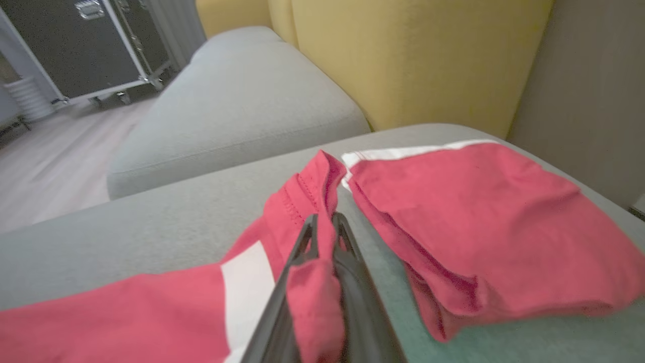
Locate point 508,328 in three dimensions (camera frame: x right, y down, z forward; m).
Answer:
(0.107, 0.074, 0.140)

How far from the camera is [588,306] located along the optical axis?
0.409 ft

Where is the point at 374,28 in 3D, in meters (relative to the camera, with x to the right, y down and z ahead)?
(0.095, -0.319, 0.452)

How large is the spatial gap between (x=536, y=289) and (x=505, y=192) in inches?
2.92

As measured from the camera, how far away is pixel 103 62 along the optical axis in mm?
1852

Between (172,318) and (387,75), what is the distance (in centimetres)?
48.8

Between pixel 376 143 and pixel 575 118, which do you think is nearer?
pixel 376 143

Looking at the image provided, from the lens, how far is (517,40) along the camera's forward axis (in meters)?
0.415

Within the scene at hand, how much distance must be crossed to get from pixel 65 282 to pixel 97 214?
116mm

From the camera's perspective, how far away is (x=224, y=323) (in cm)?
13.8

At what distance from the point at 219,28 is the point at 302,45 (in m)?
1.490

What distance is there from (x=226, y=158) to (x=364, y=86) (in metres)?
0.335

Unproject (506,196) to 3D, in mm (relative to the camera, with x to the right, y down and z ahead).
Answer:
(130, -3, 173)

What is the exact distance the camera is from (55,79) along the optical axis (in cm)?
181.8

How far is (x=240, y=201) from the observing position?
0.851 feet

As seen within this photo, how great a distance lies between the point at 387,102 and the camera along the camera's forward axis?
49.1 centimetres

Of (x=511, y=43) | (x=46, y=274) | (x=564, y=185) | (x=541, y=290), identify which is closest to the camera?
(x=541, y=290)

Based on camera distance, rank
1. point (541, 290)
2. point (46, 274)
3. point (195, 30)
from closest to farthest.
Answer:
point (541, 290) < point (46, 274) < point (195, 30)

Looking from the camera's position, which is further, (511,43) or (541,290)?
(511,43)

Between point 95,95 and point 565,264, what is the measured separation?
9.459 feet

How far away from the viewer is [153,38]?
2.317m

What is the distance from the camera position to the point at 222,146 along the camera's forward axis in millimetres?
470
